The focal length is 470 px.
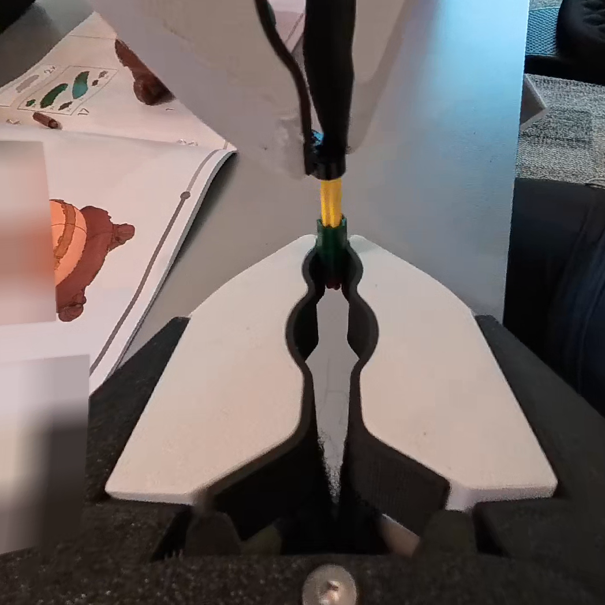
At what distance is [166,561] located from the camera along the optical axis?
5.6 centimetres

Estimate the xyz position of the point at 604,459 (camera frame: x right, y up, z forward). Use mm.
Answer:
(44, -22, 66)

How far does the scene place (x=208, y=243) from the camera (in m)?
0.218

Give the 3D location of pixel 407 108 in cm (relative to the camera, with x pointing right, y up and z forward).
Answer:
(5.9, 11.0, 25.1)

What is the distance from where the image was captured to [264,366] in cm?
8.5

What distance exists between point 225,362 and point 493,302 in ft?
0.428

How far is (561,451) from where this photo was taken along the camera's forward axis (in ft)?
0.222

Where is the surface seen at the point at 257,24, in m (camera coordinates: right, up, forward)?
(-0.006, 0.041, 0.066)

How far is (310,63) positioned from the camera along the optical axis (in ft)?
0.281

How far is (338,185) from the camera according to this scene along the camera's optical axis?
0.106 meters

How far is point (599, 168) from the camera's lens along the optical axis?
109.1cm

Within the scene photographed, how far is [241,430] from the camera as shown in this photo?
0.245 feet

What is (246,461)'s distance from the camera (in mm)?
70

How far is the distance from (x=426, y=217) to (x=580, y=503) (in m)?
0.162
